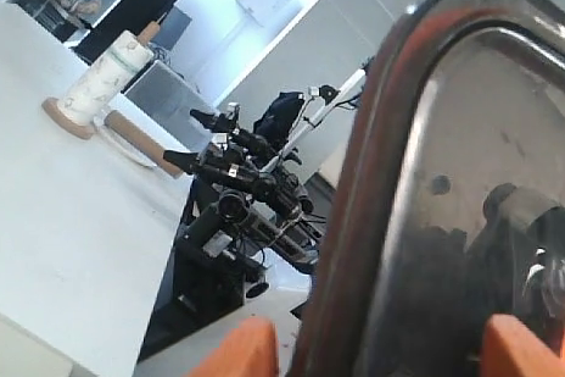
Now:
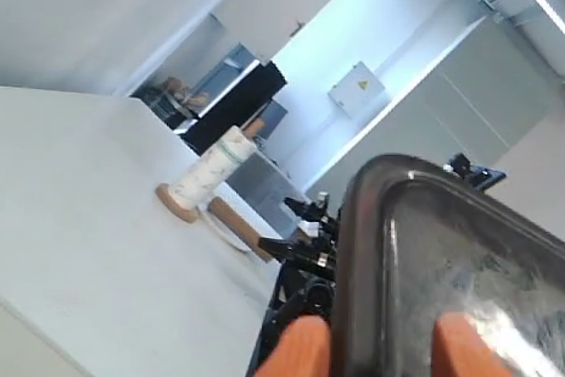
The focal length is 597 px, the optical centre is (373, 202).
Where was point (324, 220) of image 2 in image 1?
[235, 131]
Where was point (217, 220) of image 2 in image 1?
[116, 135]
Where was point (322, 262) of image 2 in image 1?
[232, 173]
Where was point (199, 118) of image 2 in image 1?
[91, 29]
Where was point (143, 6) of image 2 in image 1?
out of view
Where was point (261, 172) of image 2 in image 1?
[166, 86]
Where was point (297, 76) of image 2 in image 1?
out of view
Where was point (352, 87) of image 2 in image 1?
out of view
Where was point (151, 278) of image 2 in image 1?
[43, 198]
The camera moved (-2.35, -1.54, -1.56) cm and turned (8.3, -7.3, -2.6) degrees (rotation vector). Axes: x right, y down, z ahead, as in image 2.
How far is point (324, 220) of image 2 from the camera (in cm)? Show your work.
Match in image 1: (235, 131)
Lens distortion: small
Corrected for the turn = (235, 131) rotated by (-8.3, 7.3, 2.6) degrees = (315, 214)
Disparity in x = 315 - 324 = -9 px, too small to triangulate
Depth ≈ 201.0 cm
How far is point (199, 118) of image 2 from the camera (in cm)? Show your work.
Match in image 1: (91, 29)
Lens distortion: small
Corrected for the turn = (91, 29) rotated by (-8.3, 7.3, 2.6) degrees = (192, 116)
Disparity in x = 192 - 199 = -7 px, too small to triangulate
Depth ≈ 460.1 cm
